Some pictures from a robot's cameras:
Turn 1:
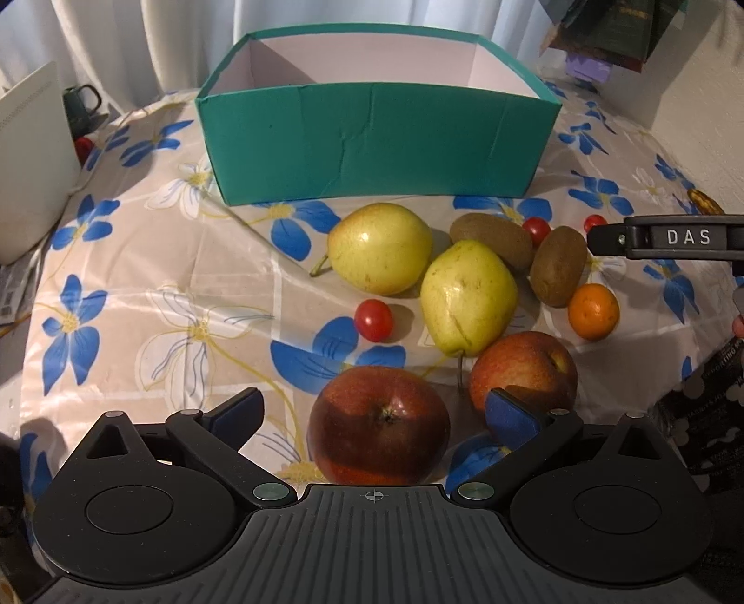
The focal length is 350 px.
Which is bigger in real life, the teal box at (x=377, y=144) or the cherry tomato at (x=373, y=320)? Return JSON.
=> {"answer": "teal box"}
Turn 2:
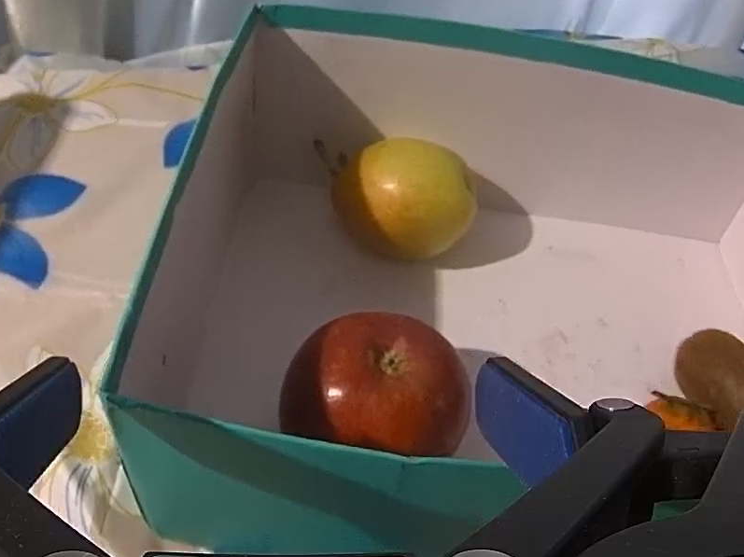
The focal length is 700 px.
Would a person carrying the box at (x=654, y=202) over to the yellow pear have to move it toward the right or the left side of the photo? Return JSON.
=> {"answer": "left"}
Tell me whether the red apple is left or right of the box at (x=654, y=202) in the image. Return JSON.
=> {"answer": "left"}
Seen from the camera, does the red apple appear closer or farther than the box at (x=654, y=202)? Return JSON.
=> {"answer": "closer"}
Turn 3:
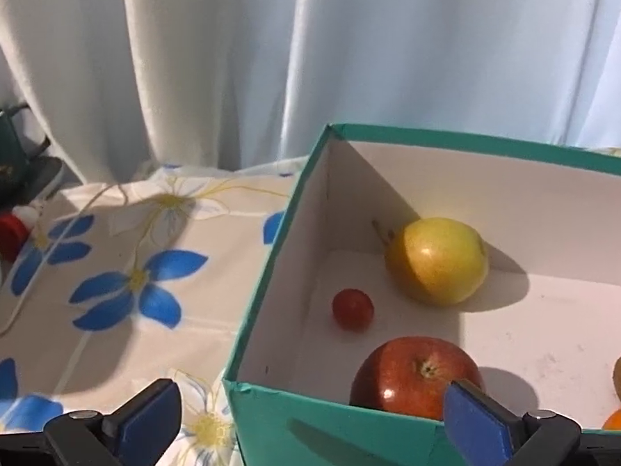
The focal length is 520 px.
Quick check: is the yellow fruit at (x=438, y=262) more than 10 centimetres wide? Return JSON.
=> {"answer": false}
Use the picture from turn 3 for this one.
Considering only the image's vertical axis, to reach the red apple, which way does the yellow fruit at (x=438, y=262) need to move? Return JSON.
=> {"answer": "down"}
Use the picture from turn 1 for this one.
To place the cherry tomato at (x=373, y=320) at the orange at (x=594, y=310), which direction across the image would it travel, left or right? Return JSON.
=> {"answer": "right"}
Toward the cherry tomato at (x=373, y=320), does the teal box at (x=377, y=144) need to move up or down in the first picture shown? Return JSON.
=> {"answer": "down"}
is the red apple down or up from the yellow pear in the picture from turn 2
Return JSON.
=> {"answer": "down"}
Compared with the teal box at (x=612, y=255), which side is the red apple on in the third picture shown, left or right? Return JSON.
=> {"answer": "left"}
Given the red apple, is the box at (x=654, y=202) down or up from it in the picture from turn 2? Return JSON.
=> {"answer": "up"}
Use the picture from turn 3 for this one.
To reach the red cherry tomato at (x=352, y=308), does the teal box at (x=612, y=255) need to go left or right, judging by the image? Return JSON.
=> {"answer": "left"}
